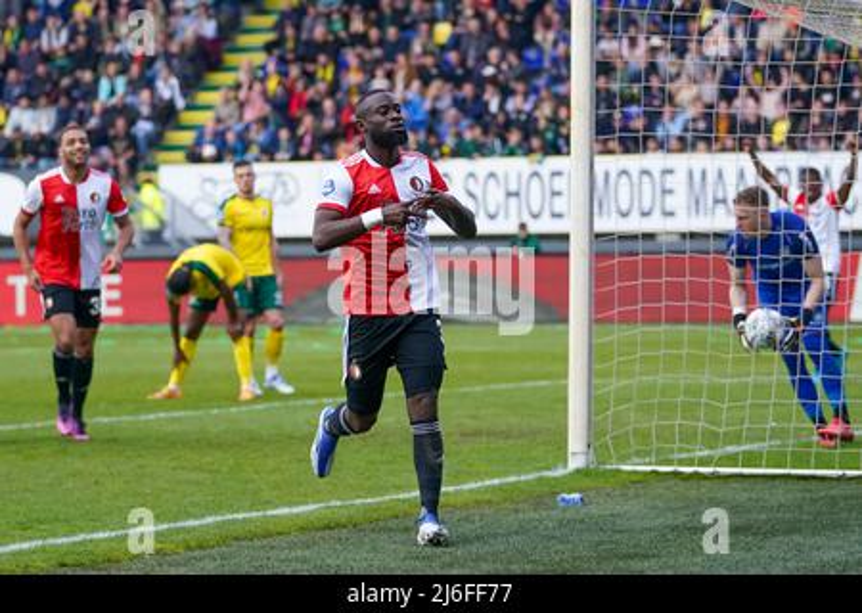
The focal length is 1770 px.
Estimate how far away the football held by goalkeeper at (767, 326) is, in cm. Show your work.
Edges: (742, 324), (786, 324)
Real size ≈ 29.4 cm
Apparent size = 786 - 742 = 44 px
Depth = focal length · real size / apparent size = 1770 · 29.4 / 44 = 1182.7 cm
